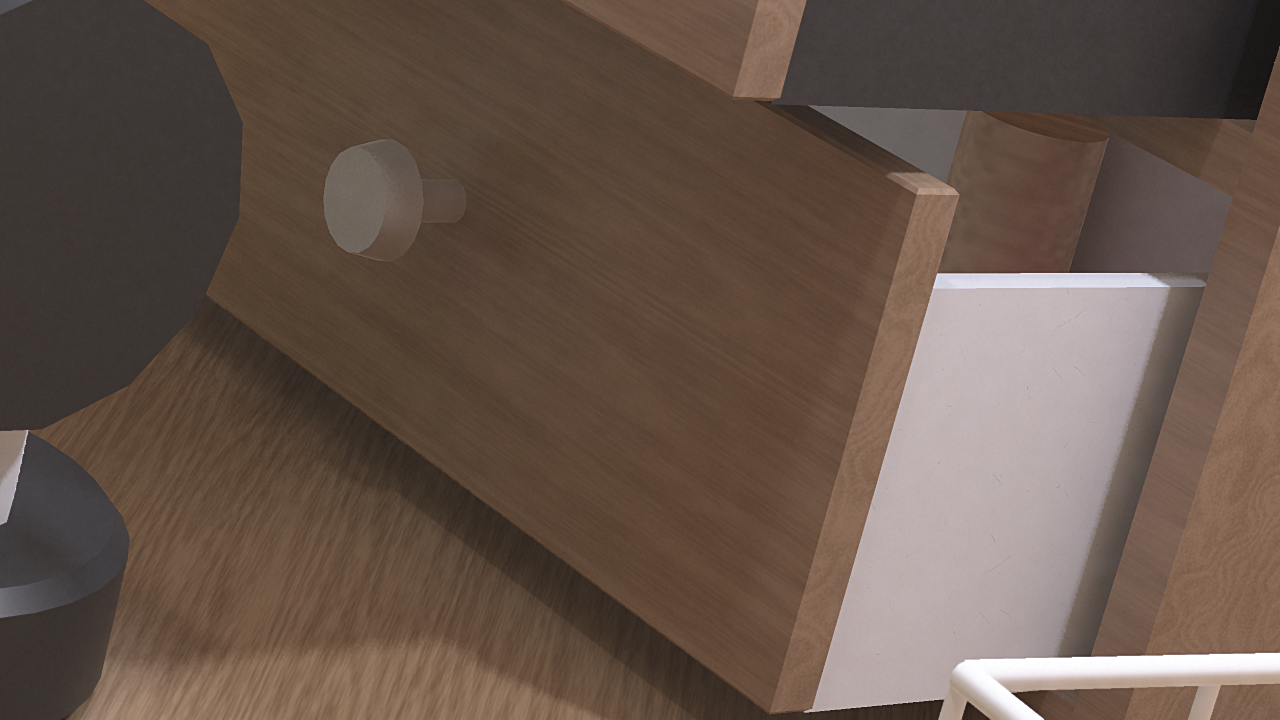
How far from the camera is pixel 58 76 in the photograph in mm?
740

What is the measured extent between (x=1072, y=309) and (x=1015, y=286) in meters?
0.019

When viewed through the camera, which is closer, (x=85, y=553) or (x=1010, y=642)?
(x=85, y=553)

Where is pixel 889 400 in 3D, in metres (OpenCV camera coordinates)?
(0.051, 0.008, 0.840)

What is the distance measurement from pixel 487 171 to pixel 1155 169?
19.5cm

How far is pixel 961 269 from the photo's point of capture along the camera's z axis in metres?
1.029

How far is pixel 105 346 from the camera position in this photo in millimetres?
773

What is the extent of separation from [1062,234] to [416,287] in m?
0.177

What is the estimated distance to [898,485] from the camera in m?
0.855

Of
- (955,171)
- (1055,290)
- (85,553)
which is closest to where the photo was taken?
(85,553)

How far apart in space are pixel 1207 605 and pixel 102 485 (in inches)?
9.82

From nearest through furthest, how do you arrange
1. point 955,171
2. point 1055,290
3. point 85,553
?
point 85,553
point 1055,290
point 955,171

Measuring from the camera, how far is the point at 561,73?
2.973 feet

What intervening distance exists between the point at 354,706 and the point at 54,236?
14.2 cm

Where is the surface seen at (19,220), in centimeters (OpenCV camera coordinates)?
(-11.4, -2.6, 74.8)

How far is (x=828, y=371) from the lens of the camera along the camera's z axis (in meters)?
0.841

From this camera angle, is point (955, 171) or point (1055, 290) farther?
point (955, 171)

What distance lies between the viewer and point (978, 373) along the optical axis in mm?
856

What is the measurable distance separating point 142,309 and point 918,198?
159mm

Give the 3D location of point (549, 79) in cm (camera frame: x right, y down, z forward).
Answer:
(-2.0, -6.2, 91.0)

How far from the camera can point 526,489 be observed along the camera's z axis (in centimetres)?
91.8

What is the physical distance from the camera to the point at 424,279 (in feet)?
3.105
